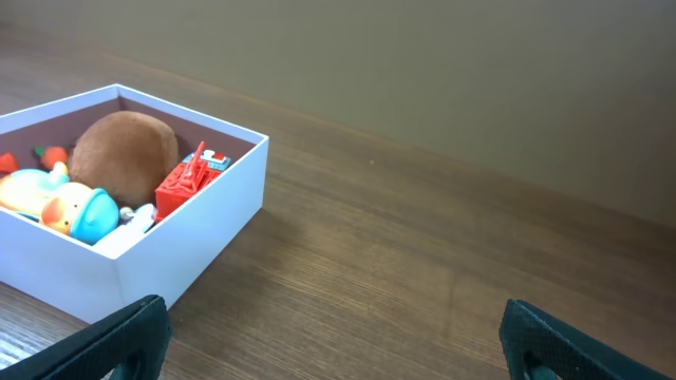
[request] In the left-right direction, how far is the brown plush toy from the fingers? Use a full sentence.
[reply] To be in line with the brown plush toy, the fingertips should slide 0.191 m to the left.
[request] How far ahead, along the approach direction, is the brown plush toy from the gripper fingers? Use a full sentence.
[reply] Only counting the approach direction, the brown plush toy is forward of the fingertip plane by 0.214 m.
